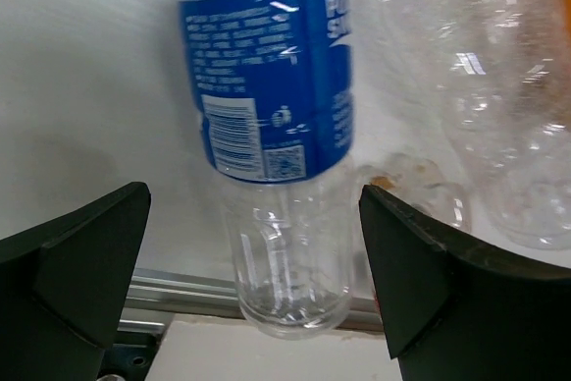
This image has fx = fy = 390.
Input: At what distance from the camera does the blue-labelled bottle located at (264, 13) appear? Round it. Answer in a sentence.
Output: Seen from the camera, the blue-labelled bottle located at (264, 13) lies at a depth of 11 centimeters.
